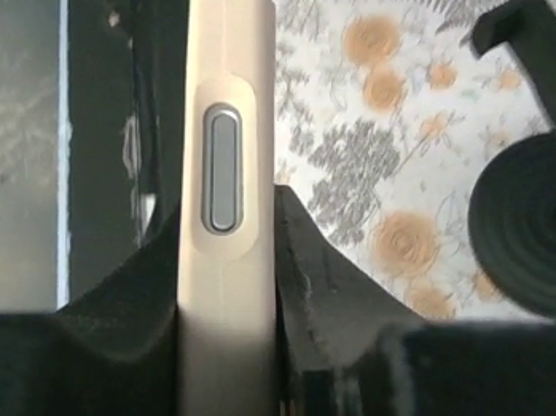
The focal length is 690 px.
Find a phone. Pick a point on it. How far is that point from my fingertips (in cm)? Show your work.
Where the fingertips would meet: pixel (243, 201), depth ≈ 14.9 cm
Phone: pixel (228, 303), depth ≈ 8.5 cm
Ahead = object depth - fingertip depth = 8.5 - 14.9 = -6.4 cm
Right of the fingertips ≈ -0.1 cm
Down from the fingertips ≈ 0.5 cm
Straight-line distance = √(ahead² + right² + down²) = √((-6.4)² + (-0.1)² + 0.5²) = 6.4 cm
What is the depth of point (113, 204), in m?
0.502
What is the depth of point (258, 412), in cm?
7.9
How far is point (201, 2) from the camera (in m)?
0.108
